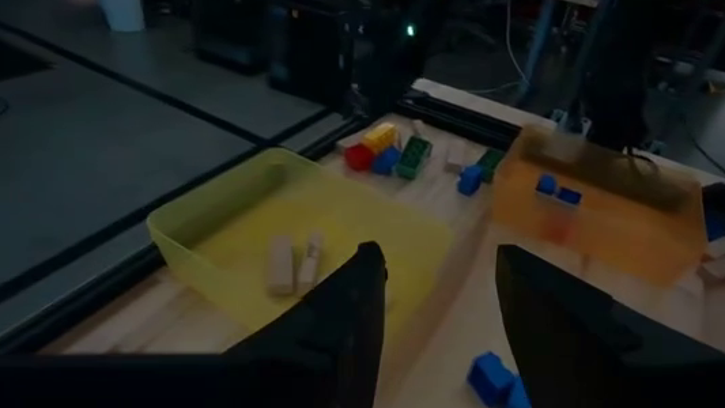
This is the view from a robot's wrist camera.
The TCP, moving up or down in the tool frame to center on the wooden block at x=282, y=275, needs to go 6.8 inches down.
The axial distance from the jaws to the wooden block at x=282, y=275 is 11.2 inches.
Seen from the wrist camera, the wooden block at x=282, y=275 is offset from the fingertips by 5.2 inches left.
